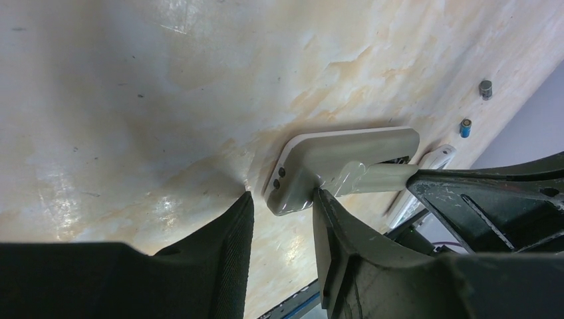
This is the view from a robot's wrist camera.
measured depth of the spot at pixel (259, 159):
13.9 centimetres.
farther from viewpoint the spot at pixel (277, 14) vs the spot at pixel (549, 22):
The spot at pixel (549, 22).
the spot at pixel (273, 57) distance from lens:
10.5 centimetres.
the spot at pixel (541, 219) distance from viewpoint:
18.9 centimetres.
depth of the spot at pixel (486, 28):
21.2 centimetres.
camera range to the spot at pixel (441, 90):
23.6 centimetres.
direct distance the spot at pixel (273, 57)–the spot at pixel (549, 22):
36.7 centimetres.
